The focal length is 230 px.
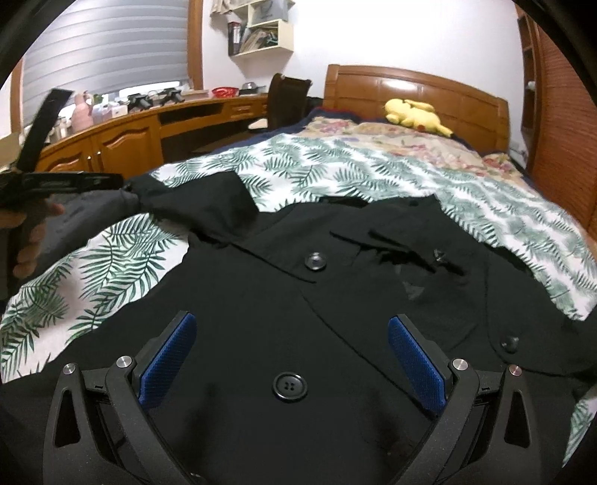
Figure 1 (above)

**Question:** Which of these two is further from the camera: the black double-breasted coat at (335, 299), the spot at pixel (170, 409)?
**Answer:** the black double-breasted coat at (335, 299)

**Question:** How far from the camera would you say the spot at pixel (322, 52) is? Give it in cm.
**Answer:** approximately 135.0 centimetres

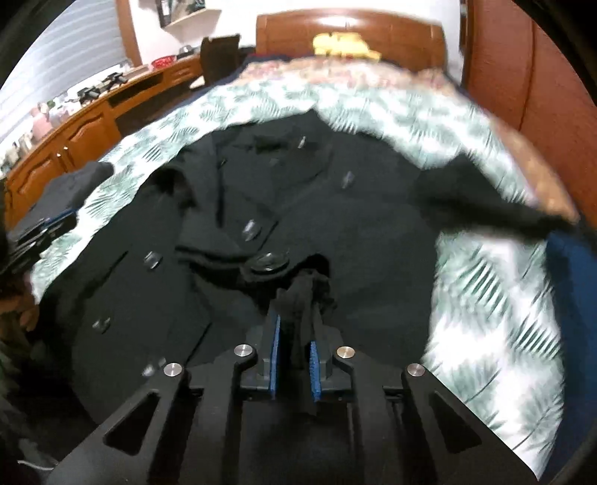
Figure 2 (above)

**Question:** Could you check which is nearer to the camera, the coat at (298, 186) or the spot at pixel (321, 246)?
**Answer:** the spot at pixel (321, 246)

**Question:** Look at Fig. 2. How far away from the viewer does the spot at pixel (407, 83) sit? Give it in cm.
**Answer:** approximately 83.2 centimetres

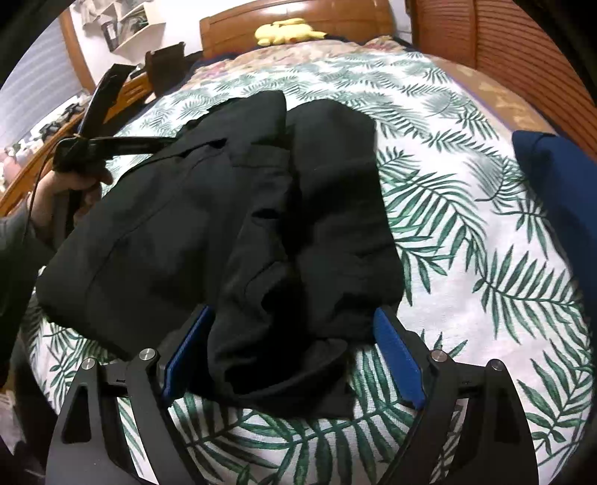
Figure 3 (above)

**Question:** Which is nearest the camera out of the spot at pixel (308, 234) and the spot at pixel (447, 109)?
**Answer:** the spot at pixel (308, 234)

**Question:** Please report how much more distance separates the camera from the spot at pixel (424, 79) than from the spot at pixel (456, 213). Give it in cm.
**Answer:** approximately 17.4 centimetres

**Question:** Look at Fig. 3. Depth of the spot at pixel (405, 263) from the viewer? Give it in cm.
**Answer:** approximately 11.9 centimetres

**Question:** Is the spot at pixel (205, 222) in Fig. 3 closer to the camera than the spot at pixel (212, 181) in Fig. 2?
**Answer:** yes

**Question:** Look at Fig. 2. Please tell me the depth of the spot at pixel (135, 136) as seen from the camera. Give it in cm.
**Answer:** approximately 61.0 centimetres

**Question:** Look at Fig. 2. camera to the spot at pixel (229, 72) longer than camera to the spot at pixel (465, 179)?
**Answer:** yes

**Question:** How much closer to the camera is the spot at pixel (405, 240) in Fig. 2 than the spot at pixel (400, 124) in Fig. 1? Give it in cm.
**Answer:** 92.2 centimetres

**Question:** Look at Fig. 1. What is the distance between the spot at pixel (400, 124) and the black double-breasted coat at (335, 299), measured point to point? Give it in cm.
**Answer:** approximately 139.9 centimetres

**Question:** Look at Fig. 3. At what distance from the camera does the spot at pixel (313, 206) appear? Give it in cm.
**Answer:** approximately 13.5 centimetres

